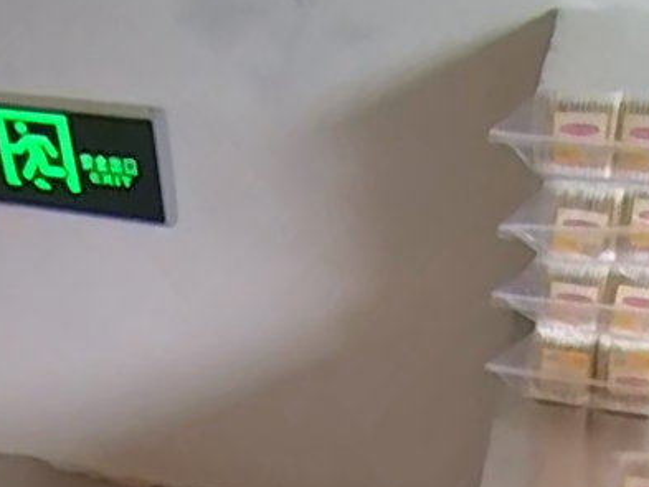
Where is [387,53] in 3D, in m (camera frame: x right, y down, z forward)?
(0.067, -0.204, 1.039)

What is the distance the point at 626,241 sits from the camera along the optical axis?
76.4cm

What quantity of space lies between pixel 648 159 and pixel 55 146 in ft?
2.12

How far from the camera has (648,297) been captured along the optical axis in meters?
0.79

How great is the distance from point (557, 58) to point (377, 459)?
0.73 m

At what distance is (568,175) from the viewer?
746 millimetres

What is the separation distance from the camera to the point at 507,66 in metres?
1.03

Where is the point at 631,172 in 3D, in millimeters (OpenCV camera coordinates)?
(231, -54, 732)

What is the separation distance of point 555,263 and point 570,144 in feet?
0.36

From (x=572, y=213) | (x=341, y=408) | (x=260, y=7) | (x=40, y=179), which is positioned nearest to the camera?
(x=572, y=213)

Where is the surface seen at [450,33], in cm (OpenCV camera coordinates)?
(13.8, -23.1, 106.6)

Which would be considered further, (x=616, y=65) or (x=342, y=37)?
(x=342, y=37)

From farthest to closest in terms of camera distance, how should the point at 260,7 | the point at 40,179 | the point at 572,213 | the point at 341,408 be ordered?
1. the point at 341,408
2. the point at 40,179
3. the point at 260,7
4. the point at 572,213

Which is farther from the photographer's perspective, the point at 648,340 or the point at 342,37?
the point at 342,37

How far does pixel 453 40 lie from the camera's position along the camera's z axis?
105.1 centimetres

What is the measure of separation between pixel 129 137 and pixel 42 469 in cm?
58.7

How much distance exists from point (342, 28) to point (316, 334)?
0.45 m

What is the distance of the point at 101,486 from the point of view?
4.568 feet

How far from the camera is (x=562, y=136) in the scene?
73.3cm

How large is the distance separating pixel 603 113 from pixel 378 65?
14.68 inches

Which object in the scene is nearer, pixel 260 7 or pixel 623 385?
pixel 623 385

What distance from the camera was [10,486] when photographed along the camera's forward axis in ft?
4.57

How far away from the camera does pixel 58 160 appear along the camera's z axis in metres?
1.08
